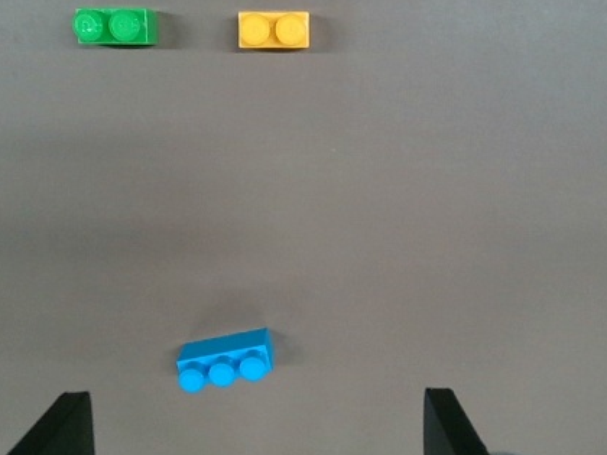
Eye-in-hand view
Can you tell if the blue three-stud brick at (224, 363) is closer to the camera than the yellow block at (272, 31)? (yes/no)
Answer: No.
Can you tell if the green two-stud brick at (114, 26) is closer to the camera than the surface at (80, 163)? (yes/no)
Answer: Yes.
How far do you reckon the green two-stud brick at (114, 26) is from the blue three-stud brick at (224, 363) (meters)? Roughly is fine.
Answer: The distance is about 0.34 meters.
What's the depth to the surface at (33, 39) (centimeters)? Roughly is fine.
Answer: Depth: 52 centimeters.
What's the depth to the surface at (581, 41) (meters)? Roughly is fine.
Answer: It's roughly 0.52 meters from the lens.
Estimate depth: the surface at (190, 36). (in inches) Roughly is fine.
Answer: Maybe 20 inches.
